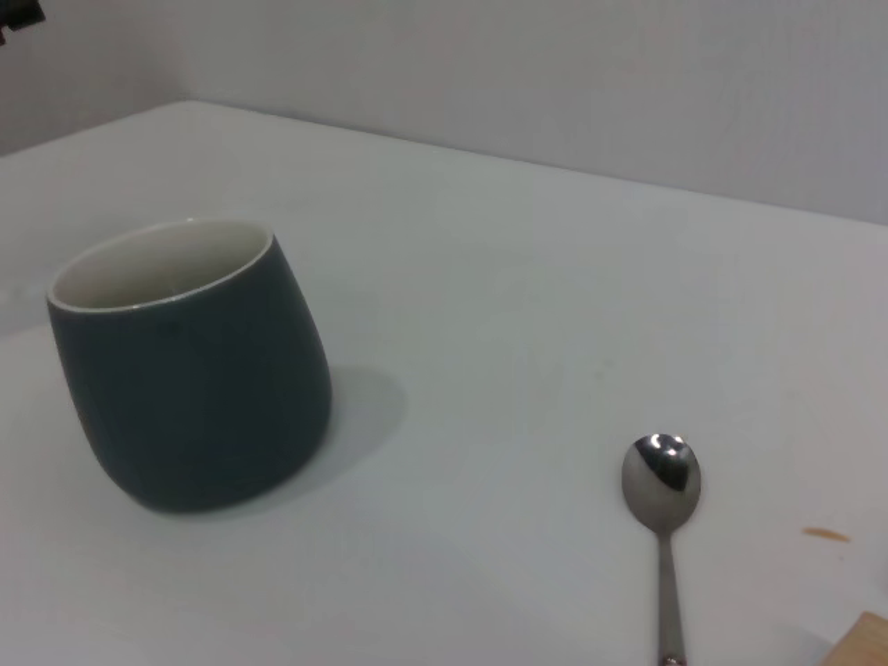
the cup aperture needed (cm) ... 9
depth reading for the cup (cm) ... 28
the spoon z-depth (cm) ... 27
